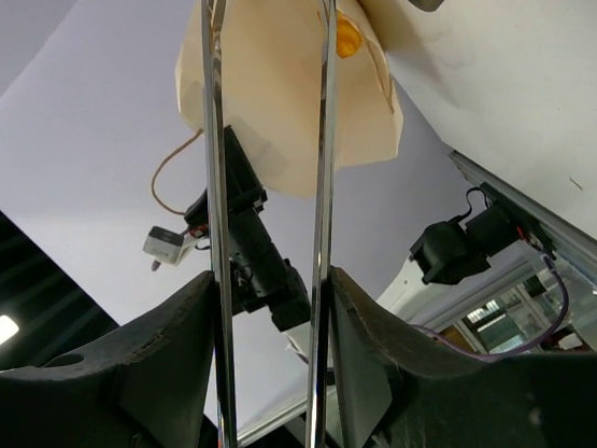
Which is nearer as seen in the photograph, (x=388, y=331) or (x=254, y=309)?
(x=388, y=331)

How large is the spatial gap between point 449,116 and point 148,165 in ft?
2.148

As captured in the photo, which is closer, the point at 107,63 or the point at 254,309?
the point at 254,309

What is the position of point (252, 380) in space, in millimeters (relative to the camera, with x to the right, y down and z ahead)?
(-124, 420, 1141)

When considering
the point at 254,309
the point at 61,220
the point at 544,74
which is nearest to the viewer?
the point at 544,74

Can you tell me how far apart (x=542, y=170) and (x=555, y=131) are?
10.1cm

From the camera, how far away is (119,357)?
7.2 cm

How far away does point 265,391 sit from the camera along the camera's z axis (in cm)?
115.5

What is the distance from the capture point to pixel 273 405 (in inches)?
46.25

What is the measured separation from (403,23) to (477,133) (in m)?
0.157

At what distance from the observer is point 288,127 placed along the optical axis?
481mm

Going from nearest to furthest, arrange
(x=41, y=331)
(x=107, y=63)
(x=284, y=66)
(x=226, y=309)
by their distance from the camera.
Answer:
(x=226, y=309) < (x=284, y=66) < (x=107, y=63) < (x=41, y=331)

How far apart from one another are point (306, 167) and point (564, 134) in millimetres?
303

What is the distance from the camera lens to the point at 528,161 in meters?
0.366

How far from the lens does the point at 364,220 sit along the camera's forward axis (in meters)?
0.953

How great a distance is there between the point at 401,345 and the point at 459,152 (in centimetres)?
82.3

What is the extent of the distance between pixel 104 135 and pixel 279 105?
631 mm

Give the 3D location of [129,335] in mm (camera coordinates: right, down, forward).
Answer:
(-34, 23, 85)

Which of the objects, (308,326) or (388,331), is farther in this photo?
(308,326)

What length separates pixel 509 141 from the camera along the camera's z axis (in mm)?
383

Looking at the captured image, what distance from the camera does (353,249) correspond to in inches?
38.52

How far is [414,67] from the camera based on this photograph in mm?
573

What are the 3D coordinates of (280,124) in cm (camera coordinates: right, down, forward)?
(-2.1, -11.2, 47.8)
